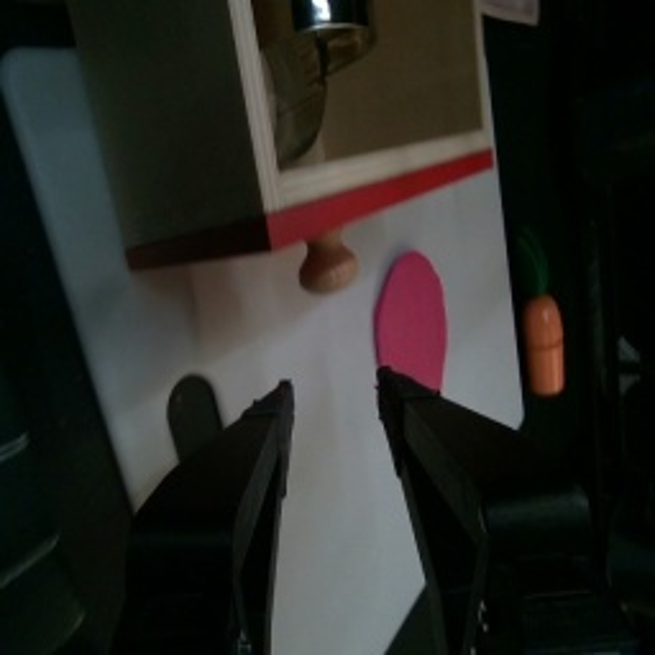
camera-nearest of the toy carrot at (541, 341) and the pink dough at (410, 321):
The pink dough.
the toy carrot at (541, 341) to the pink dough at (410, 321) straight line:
137 mm.
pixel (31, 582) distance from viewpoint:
123 mm.
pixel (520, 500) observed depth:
72 mm.
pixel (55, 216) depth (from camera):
125 mm.
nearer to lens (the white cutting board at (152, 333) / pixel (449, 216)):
The white cutting board at (152, 333).
